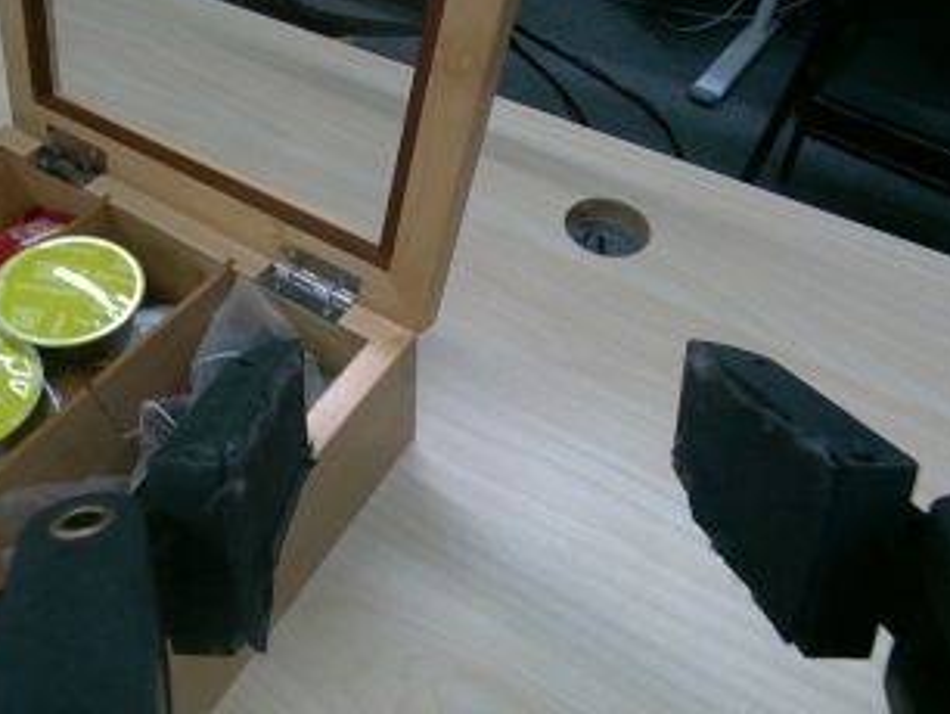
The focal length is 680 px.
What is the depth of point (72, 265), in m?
0.259
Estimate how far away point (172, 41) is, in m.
0.340
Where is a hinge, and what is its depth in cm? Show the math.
Pixel: (305, 277)
Edge pixels: (300, 306), (323, 261)
Span in pixels = sqrt((323 - 300)^2 + (306 - 261)^2) = 51 px
Physical span: about 1.9 cm
Distance = focal length * physical span / span in pixels = 680 * 1.9 / 51 = 25.3 cm
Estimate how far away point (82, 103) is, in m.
0.300
